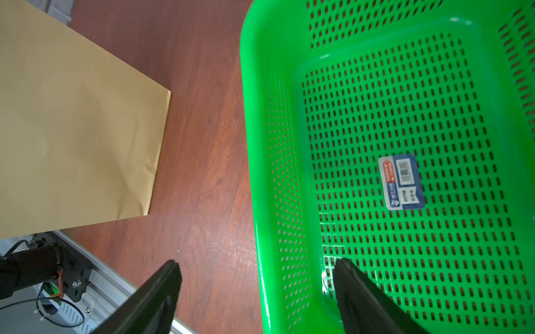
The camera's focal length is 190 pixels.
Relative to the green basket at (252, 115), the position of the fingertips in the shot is lower.
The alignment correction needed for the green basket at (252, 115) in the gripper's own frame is 0.3in to the left and 2.0in up.
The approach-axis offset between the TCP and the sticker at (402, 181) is 4.3in.
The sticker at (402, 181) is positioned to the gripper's right.
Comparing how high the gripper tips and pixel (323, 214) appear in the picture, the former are lower.
